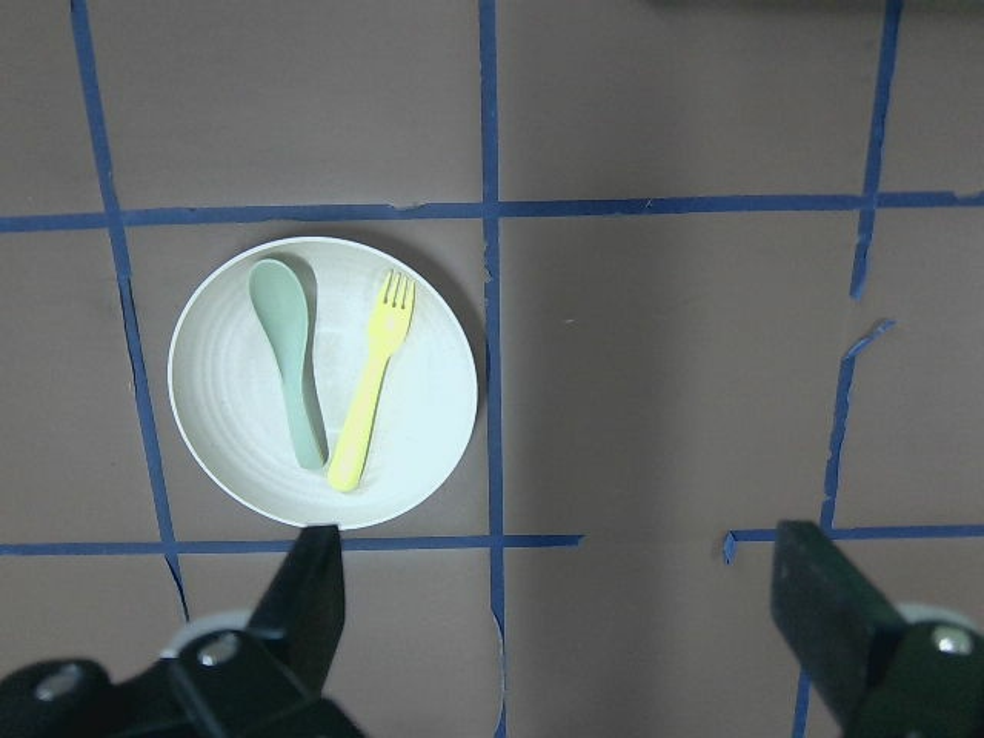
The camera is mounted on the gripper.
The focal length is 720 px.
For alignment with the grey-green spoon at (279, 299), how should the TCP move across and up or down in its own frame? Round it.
Left by 16 cm, up by 2 cm
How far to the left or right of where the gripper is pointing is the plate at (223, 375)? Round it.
Left by 21 cm
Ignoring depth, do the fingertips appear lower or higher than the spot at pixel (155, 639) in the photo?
Higher
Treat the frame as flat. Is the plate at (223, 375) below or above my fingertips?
Above
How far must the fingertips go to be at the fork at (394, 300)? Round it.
33 cm
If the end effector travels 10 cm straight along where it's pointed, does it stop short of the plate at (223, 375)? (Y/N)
Y
